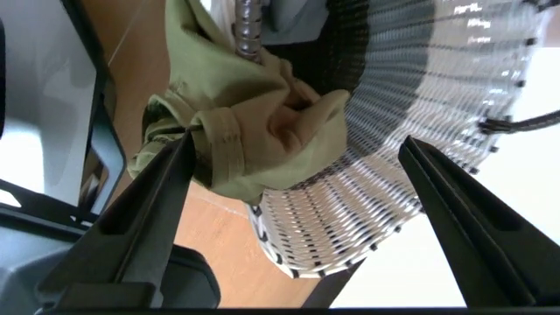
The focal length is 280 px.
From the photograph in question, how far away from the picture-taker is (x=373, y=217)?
358mm

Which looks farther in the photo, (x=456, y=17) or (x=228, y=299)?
(x=228, y=299)

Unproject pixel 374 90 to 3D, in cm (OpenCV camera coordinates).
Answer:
(18.6, -12.6, 54.2)

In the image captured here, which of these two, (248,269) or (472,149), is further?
(248,269)

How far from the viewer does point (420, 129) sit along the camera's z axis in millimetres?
417

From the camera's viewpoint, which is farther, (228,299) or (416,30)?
(228,299)

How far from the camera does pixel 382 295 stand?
74.2 cm

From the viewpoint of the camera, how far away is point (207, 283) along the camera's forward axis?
24.7 centimetres

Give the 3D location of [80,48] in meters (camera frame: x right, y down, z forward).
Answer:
(-0.253, -0.138, 0.358)

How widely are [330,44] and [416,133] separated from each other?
1.162 ft

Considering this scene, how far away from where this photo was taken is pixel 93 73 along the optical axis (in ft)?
1.240

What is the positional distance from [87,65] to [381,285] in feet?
2.648

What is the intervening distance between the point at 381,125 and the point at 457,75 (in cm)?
13.4

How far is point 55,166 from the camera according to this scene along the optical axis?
1.345 feet

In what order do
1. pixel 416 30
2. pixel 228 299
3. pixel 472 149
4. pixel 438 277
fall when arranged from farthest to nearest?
1. pixel 228 299
2. pixel 438 277
3. pixel 416 30
4. pixel 472 149

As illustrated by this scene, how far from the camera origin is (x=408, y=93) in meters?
0.465

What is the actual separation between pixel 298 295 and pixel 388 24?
852mm

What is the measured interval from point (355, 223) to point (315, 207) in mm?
68

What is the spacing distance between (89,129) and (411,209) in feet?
1.472

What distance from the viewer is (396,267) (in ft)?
2.459

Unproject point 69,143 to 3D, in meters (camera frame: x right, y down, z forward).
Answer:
(-0.300, -0.018, 0.405)

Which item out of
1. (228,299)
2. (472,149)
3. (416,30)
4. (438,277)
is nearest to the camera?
(472,149)

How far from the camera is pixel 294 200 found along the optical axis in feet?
1.392
